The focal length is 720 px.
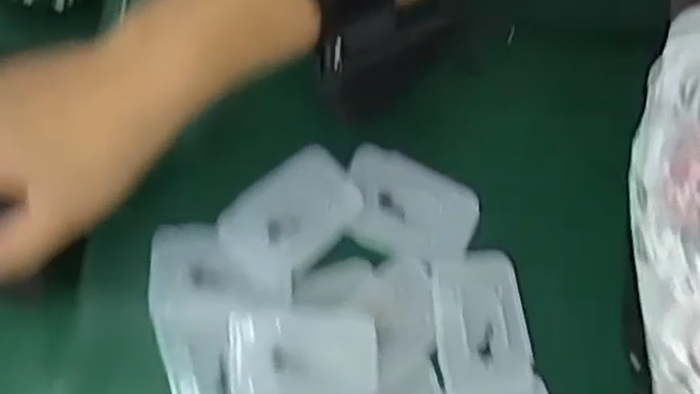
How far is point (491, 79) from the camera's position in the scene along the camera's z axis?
0.432m

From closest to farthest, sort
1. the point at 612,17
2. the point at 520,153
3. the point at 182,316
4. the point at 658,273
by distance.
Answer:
the point at 658,273 < the point at 182,316 < the point at 612,17 < the point at 520,153

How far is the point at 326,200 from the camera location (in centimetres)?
37.0

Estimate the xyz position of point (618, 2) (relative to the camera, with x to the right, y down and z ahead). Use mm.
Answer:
(144, -105, 395)

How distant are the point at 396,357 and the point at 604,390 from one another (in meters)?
0.156

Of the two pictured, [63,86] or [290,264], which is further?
[290,264]

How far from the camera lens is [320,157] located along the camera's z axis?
375mm

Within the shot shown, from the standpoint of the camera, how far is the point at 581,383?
441mm

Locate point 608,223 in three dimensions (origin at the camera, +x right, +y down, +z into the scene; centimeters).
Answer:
(15.6, 1.6, 44.6)

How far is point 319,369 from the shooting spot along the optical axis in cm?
34.3

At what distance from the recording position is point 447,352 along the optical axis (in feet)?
1.177

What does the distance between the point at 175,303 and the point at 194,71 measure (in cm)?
12.8

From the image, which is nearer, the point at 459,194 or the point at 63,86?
the point at 63,86

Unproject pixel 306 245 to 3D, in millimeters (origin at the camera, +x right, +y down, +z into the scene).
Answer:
(-22, 24, 360)

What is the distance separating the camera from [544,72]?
42.5 cm

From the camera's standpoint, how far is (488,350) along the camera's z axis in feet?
1.176

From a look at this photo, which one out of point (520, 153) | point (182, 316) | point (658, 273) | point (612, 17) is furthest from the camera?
point (520, 153)

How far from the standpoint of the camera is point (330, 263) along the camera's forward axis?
0.362 m

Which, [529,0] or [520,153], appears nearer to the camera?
[529,0]

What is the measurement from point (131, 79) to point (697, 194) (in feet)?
0.671

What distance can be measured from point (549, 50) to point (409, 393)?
0.685 ft

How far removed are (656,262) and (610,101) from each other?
0.196m

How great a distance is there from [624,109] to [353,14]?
0.194 m
